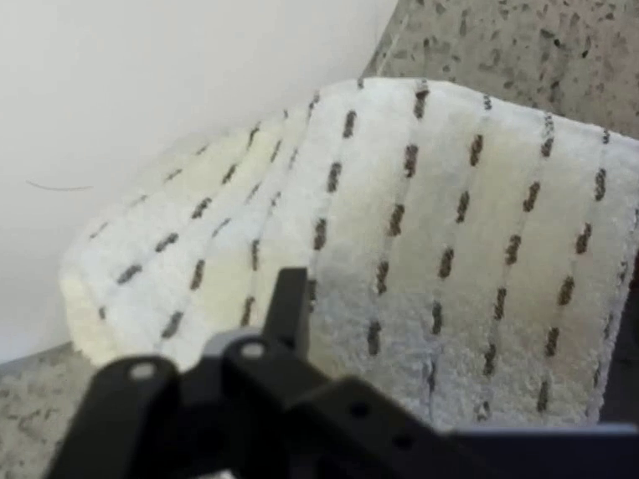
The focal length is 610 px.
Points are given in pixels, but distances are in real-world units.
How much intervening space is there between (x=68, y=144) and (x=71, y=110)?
0.038 ft

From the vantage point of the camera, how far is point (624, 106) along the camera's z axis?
0.671 ft

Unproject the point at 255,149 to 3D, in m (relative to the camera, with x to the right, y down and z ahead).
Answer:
(-0.021, -0.030, 0.204)

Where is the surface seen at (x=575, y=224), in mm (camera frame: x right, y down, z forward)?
(82, -5, 193)

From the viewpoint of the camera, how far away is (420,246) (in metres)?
0.187

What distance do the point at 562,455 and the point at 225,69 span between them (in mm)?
164

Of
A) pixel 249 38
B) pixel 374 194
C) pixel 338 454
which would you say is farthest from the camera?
pixel 249 38

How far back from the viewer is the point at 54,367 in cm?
21.2

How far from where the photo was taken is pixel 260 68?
0.686 ft

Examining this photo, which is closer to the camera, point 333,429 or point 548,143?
point 333,429

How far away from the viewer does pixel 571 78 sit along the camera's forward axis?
0.203 metres

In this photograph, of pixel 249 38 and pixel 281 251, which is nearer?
pixel 281 251

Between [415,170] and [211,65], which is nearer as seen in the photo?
[415,170]

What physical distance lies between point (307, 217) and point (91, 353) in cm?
8.2

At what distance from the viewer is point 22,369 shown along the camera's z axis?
0.214 metres

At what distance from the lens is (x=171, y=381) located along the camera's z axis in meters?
0.108

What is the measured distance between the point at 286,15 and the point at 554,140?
0.098 m

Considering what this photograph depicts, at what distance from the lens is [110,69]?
8.22 inches

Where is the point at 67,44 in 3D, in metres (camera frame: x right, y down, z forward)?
(-0.083, -0.065, 0.208)

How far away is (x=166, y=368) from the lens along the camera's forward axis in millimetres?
111

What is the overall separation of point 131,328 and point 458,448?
12.9cm

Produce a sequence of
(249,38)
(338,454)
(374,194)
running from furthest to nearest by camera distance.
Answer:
(249,38)
(374,194)
(338,454)

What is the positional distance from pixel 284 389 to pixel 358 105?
0.355ft
